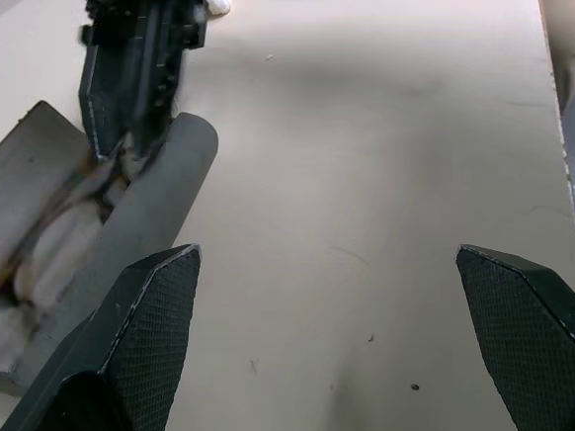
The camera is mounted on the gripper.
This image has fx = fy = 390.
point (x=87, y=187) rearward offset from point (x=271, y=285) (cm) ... 3.3
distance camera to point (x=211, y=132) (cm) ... 22.8
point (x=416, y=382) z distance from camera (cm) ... 13.5
